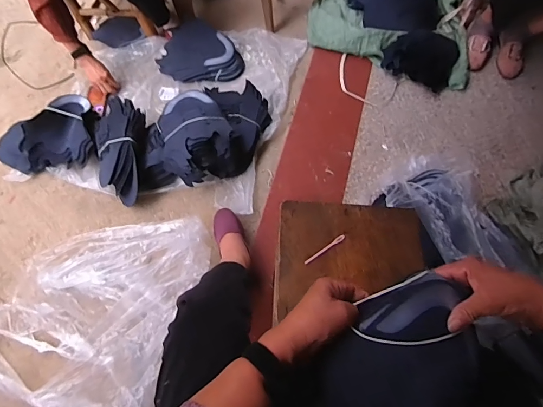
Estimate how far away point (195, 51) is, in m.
1.294
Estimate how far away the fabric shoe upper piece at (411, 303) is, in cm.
40.9
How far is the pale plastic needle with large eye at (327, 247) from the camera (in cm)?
57.1
